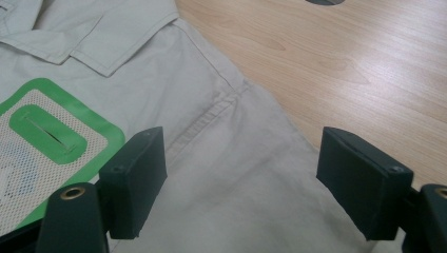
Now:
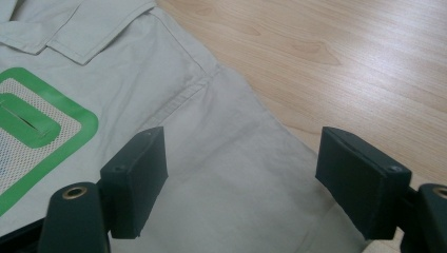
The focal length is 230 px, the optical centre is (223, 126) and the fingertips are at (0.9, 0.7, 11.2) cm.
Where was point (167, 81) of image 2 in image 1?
[195, 98]
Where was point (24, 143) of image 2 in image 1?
[51, 159]
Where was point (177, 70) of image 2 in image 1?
[205, 85]
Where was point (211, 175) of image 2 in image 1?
[244, 199]
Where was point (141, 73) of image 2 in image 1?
[169, 88]
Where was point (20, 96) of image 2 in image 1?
[45, 108]
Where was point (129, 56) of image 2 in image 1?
[154, 69]
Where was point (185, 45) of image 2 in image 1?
[211, 59]
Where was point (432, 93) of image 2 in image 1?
out of view
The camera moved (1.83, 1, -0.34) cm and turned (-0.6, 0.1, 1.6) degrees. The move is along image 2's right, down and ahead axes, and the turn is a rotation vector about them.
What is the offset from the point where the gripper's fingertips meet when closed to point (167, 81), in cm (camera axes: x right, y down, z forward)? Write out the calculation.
In image 1: (195, 98)
Lens distortion: small
Without the rotation = (195, 98) rotated by (0.6, -0.1, -1.6) degrees = (194, 96)
Parallax in x = 194 - 167 = 27 px
Pixels from centre = 194 - 223 = -29 px
Depth = (focal length * move right - pixels from centre * move ahead) / parallax = (230 * 1.83 - (-29) * (-0.34)) / 27 = (420.9 - 9.86) / 27 = 411.04 / 27 = 15.2 cm
Right of the camera = (x - centre x) * depth / focal length = (167 - 223) * 15.2 / 230 = -3.7 cm
Down from the camera = (y - centre y) * depth / focal length = (81 - 126) * 15.2 / 230 = -3.0 cm
From the fingertips = (right, down, depth) - fingertips = (-3.7, -3.0, 15.2) - (0.9, 0.7, 11.2) = (-4.6, -3.7, 4.0) cm
Between the fingers? no
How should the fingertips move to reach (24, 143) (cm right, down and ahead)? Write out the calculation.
In image 1: (51, 159)
Lens distortion: small
Without the rotation = (51, 159) rotated by (0.6, -0.1, -1.6) degrees = (52, 161)
Parallax in x = 52 - 24 = 28 px
Pixels from centre = 52 - 223 = -171 px
Depth = (focal length * move right - pixels from centre * move ahead) / parallax = (230 * 1.83 - (-171) * (-0.34)) / 28 = (420.9 - 58.14) / 28 = 362.76 / 28 = 13.0 cm
Right of the camera = (x - centre x) * depth / focal length = (24 - 223) * 13.0 / 230 = -11.2 cm
Down from the camera = (y - centre y) * depth / focal length = (143 - 126) * 13.0 / 230 = 1.0 cm
From the fingertips = (right, down, depth) - fingertips = (-11.2, 1.0, 13.0) - (0.9, 0.7, 11.2) = (-12.1, 0.3, 1.8) cm
Between the fingers? no
